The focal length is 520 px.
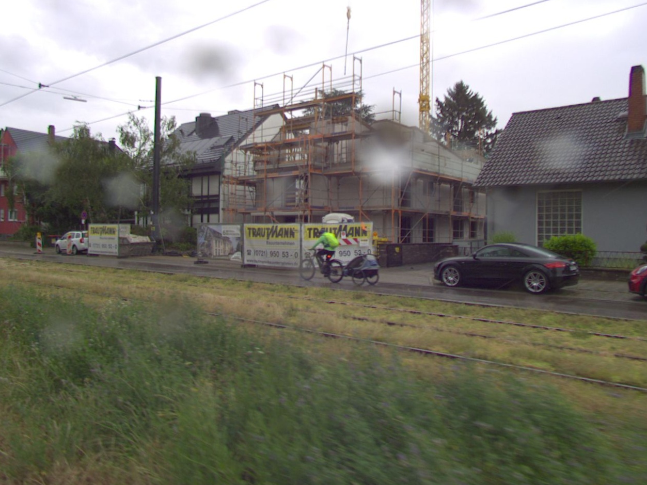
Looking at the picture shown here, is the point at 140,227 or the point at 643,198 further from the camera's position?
the point at 140,227

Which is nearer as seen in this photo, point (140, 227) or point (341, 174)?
point (341, 174)

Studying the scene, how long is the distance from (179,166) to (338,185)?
14614 mm

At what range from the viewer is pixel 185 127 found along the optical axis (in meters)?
47.5

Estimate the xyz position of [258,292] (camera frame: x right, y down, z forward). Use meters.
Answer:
(-1.63, 1.20, 12.85)

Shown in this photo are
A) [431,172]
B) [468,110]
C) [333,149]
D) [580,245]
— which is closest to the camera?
[580,245]

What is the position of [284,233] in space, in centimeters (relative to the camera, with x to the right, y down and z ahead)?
(-162, -36, 2138)

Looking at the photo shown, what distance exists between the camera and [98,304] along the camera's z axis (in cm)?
1029

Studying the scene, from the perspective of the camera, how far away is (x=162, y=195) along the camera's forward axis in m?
34.2

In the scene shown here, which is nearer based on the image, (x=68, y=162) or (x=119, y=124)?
(x=68, y=162)

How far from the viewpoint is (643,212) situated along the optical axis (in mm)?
20636

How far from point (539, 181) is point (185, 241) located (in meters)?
22.2

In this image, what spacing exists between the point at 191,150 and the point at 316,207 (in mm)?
11403

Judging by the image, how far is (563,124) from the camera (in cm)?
2540

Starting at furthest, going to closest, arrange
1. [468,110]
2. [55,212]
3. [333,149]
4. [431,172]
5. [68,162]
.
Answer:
[468,110] → [55,212] → [68,162] → [333,149] → [431,172]

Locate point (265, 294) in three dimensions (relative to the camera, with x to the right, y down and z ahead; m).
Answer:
(-1.40, 1.22, 12.42)

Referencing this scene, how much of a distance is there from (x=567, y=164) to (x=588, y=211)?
7.22 feet

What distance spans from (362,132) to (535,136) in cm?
865

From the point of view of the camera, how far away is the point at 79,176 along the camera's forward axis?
120ft

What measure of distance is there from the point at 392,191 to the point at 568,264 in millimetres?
15651

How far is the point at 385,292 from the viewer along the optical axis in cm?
1346

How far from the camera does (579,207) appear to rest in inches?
875

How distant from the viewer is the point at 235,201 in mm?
32070
